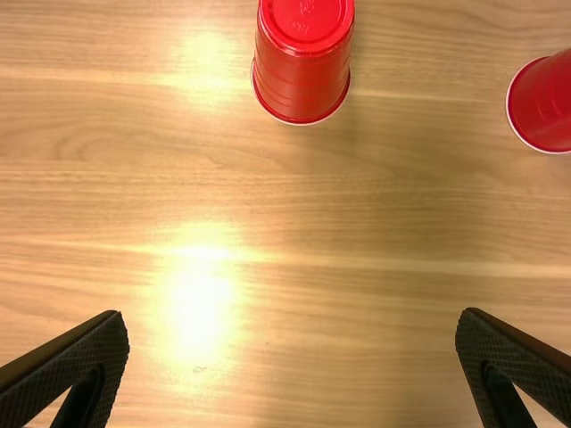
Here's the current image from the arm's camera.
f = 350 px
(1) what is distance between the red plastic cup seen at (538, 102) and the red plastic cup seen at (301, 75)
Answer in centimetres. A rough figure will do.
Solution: 22
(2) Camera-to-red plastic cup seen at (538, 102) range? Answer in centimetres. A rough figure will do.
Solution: 30
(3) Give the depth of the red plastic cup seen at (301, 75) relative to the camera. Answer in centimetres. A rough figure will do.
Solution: 25
